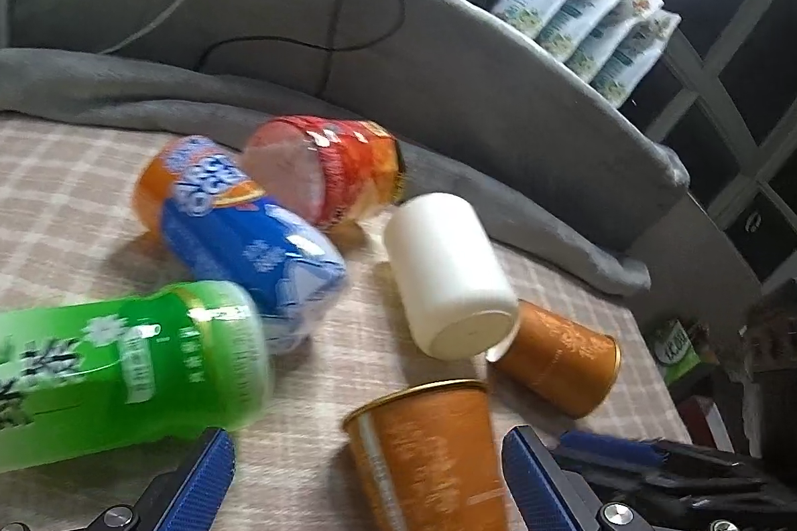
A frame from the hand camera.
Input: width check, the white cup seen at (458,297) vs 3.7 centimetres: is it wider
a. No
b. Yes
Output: b.
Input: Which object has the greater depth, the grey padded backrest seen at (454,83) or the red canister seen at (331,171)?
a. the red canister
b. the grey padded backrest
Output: b.
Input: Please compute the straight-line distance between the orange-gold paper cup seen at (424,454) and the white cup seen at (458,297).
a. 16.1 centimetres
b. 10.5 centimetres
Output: b.
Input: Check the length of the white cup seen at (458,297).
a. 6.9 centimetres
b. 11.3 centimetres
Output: b.
